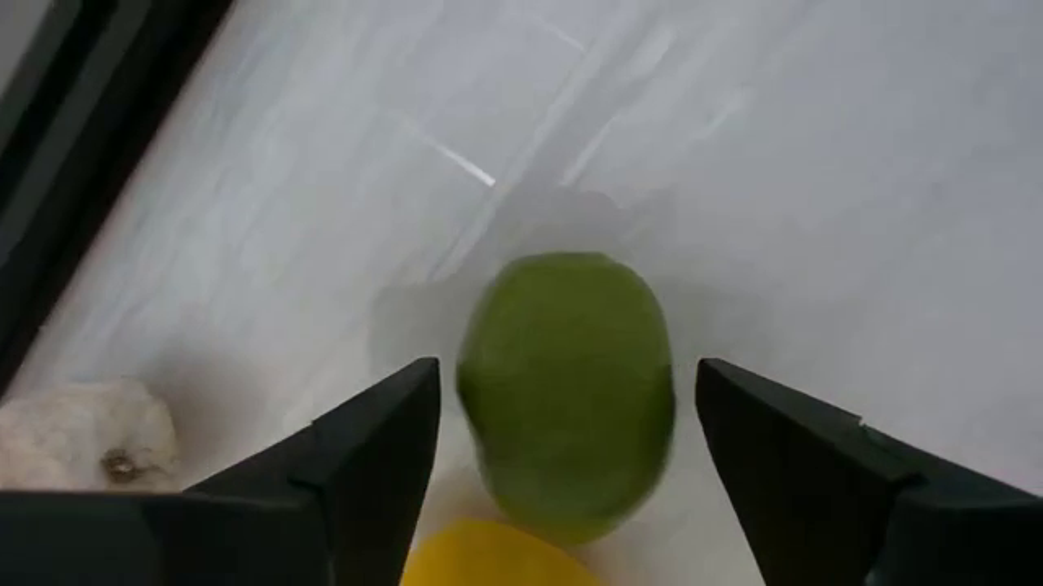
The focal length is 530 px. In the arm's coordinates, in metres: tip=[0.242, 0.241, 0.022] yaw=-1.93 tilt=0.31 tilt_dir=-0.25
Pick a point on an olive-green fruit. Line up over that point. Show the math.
Olive-green fruit: at (567, 406)
Where the gripper would land: (574, 390)
Gap right in the image ≈ -0.002 m
Gap up in the image ≈ 0.002 m
Image right, in the arm's axes = (cos(yaw), sin(yaw)) = (cos(-1.93), sin(-1.93)) = (-0.352, -0.936)
Image up, in the arm's axes = (-sin(yaw), cos(yaw)) = (0.936, -0.352)
Move = gap right × image right + gap up × image up = -0.002 × (-0.352, -0.936) + 0.002 × (0.936, -0.352) = (0.003, 0.001) m
New position = tip + move = (0.242, 0.241) + (0.003, 0.001) = (0.245, 0.242) m
Distance to move = √(0.003² + 0.001²) = 0.003 m
Lined up before the move (within 0.02 m)? 0.003 < 0.02, so yes
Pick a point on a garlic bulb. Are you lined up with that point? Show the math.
Garlic bulb: at (74, 432)
Where the gripper would land: (574, 390)
Gap right in the image ≈ -0.103 m
Gap up in the image ≈ -0.008 m
Image right, in the arm's axes = (cos(yaw), sin(yaw)) = (cos(-1.93), sin(-1.93)) = (-0.352, -0.936)
Image up, in the arm's axes = (-sin(yaw), cos(yaw)) = (0.936, -0.352)
Move = gap right × image right + gap up × image up = -0.103 × (-0.352, -0.936) + (-0.008) × (0.936, -0.352) = (0.029, 0.099) m
New position = tip + move = (0.242, 0.241) + (0.029, 0.099) = (0.271, 0.340) m
Distance to move = √(0.029² + 0.099²) = 0.103 m
Lined up (within 0.02 m)? 0.103 ≥ 0.02, so no
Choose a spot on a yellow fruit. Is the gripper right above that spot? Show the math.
Yellow fruit: at (496, 559)
Where the gripper would land: (574, 390)
Gap right in the image ≈ -0.018 m
Gap up in the image ≈ -0.043 m
Image right, in the arm's axes = (cos(yaw), sin(yaw)) = (cos(-1.93), sin(-1.93)) = (-0.352, -0.936)
Image up, in the arm's axes = (-sin(yaw), cos(yaw)) = (0.936, -0.352)
Move = gap right × image right + gap up × image up = -0.018 × (-0.352, -0.936) + (-0.043) × (0.936, -0.352) = (-0.034, 0.032) m
New position = tip + move = (0.242, 0.241) + (-0.034, 0.032) = (0.208, 0.273) m
Distance to move = √((-0.034)² + 0.032²) = 0.047 m
Lined up (within 0.02 m)? 0.047 ≥ 0.02, so no
